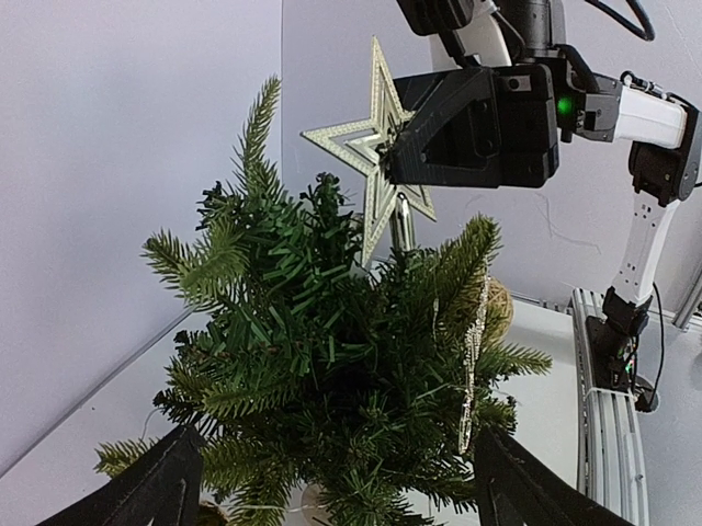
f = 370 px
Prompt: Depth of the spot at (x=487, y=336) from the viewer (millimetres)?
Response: 219 millimetres

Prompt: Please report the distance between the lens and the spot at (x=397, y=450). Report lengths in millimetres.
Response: 163 millimetres

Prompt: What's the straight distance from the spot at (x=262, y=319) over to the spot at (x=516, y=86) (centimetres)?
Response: 17.6 centimetres

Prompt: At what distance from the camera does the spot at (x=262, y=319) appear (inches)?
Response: 5.7 inches

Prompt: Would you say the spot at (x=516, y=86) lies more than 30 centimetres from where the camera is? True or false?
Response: false

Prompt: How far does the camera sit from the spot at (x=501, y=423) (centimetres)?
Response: 18.3 centimetres

